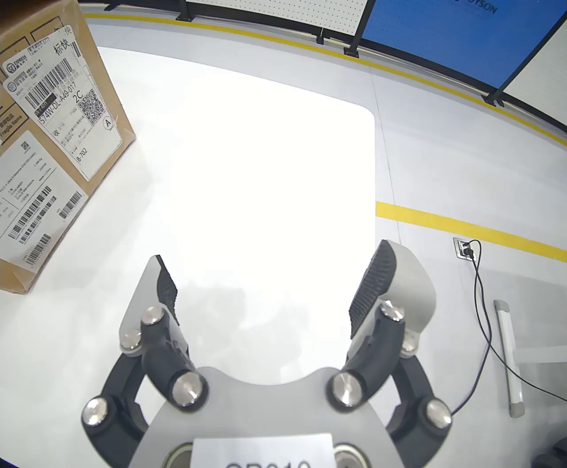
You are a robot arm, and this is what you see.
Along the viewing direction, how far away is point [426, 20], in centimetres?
About 155.0 centimetres.
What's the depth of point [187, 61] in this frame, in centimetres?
Roughly 39.5 centimetres from the viewpoint.
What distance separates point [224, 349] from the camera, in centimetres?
Depth: 20.6 centimetres.
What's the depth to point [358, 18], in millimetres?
Its depth is about 1644 millimetres.
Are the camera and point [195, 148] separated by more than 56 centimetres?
Nope.
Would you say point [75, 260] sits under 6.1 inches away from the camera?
Nope.
